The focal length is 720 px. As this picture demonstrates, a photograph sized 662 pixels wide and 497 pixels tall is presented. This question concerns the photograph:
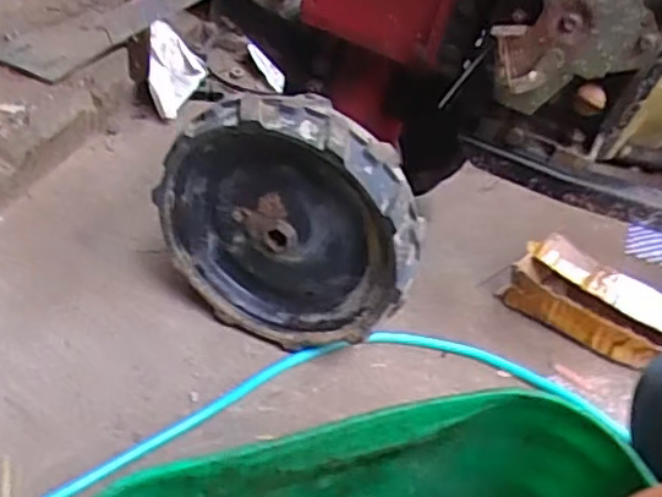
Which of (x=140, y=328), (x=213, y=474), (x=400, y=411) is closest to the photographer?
(x=213, y=474)

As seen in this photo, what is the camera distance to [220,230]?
84.5 centimetres

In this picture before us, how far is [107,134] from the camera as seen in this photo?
116.3cm

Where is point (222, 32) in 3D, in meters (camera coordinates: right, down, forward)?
(-0.210, -0.416, 1.380)

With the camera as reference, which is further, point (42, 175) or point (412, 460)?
point (42, 175)

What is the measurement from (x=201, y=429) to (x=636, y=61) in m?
0.542

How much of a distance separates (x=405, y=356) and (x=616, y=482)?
0.480 m

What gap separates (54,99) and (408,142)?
1.879 ft

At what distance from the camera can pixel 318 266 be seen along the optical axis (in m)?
0.812

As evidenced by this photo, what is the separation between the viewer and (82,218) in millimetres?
1014

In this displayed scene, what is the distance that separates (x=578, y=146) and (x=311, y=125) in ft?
0.822

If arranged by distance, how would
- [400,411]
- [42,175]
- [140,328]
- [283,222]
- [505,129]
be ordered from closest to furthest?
[400,411], [505,129], [283,222], [140,328], [42,175]

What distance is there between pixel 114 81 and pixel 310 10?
0.537 metres

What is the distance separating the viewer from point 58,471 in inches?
28.16

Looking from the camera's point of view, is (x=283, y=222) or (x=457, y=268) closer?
(x=283, y=222)

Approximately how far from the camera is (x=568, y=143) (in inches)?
26.85

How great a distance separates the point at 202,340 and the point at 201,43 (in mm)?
767

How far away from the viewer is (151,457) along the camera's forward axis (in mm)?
736

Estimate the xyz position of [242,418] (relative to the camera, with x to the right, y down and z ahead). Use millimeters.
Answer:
(-96, 185, 782)

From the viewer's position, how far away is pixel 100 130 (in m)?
1.157

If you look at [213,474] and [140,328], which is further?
[140,328]

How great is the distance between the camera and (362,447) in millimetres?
388

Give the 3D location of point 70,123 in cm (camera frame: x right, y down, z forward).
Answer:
(-40.3, -19.4, 110.1)
